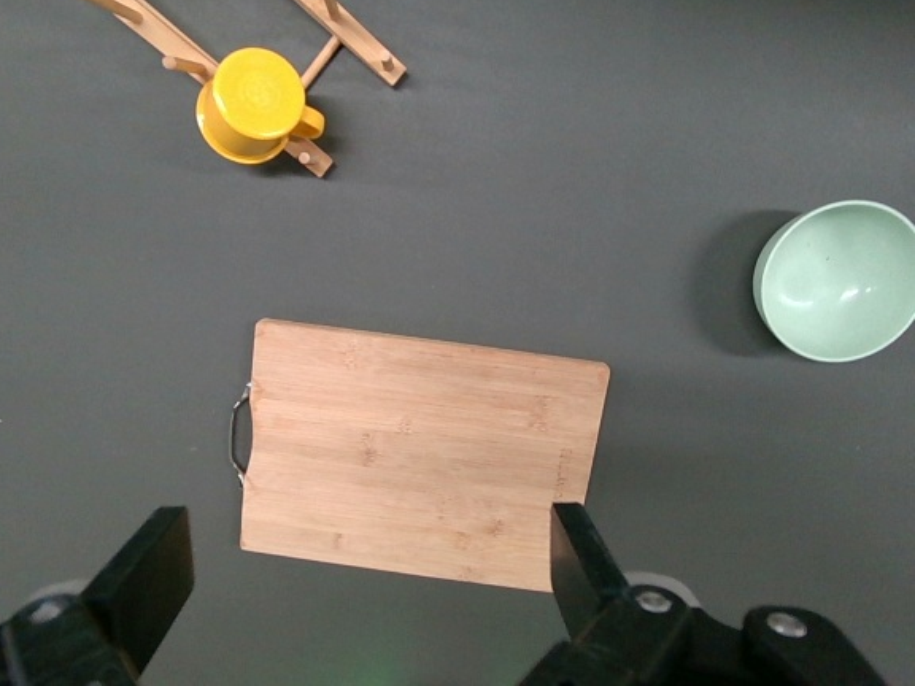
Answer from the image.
Compared with the jaws, the wooden cutting board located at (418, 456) is off to the right.
In the pointing direction, the distance still to close between the jaws and the wooden cutting board is 420 millimetres.
